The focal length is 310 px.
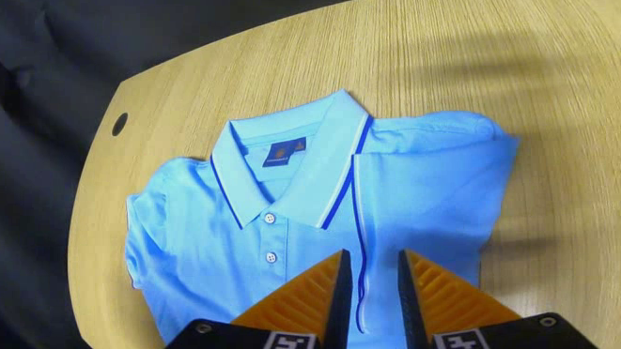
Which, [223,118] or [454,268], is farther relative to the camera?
[223,118]

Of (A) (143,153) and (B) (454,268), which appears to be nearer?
(B) (454,268)

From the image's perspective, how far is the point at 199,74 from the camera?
1.300ft

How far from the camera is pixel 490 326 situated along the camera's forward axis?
0.235ft

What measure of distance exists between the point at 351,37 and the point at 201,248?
28.5 cm

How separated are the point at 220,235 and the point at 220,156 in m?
0.088

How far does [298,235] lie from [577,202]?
20.2cm

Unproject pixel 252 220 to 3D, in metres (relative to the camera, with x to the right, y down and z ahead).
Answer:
(-0.051, 0.046, 0.257)

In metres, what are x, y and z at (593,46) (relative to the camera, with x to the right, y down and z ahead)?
(0.243, -0.117, 0.152)

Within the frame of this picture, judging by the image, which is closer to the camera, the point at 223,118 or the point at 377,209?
the point at 377,209

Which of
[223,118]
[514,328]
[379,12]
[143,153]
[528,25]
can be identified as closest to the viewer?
[514,328]

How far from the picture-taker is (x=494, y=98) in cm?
19.3

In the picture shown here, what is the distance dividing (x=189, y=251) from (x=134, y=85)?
0.428 m

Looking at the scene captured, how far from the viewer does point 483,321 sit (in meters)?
0.081

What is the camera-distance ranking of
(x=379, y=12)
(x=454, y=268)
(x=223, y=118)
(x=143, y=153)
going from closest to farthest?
(x=454, y=268) < (x=379, y=12) < (x=223, y=118) < (x=143, y=153)

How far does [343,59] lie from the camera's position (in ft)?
0.916

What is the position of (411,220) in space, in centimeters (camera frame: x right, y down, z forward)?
(6.6, 3.7, 19.5)

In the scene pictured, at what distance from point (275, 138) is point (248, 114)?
0.062 meters

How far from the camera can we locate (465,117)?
19.6 centimetres

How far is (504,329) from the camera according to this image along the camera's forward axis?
0.068 meters

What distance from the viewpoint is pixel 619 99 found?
0.134 m

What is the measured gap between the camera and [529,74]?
0.182 metres

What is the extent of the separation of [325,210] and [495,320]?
0.155 m
